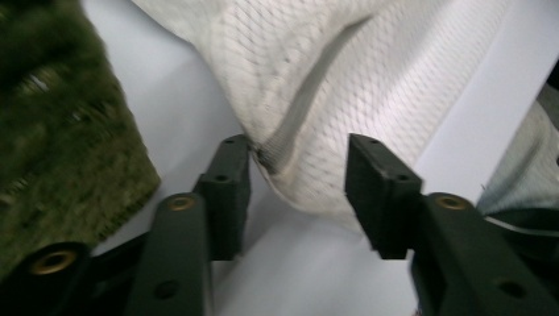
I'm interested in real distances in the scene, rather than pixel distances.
distance from point 56,125 to point 305,249 ... 11.7 cm
viewer distance to point 59,71 ... 4.1 cm
point-to-point distance point 216,298–point 389,240 ... 8.4 cm
